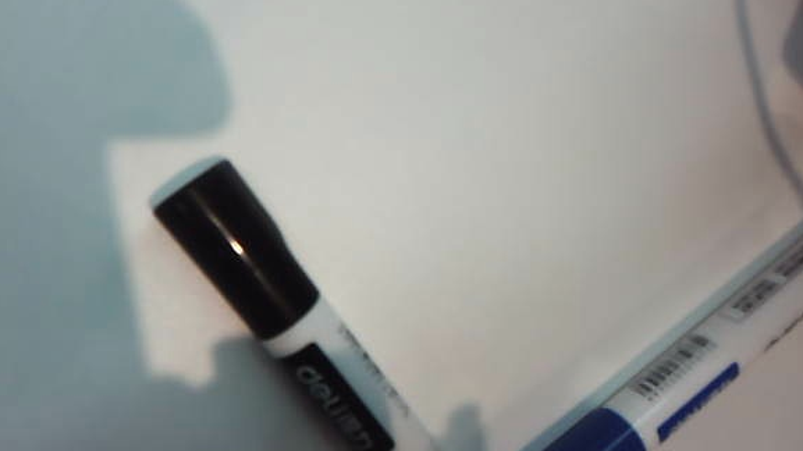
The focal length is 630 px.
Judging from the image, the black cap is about 35 mm long.
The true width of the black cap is 15 mm.
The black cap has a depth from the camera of 110 mm.
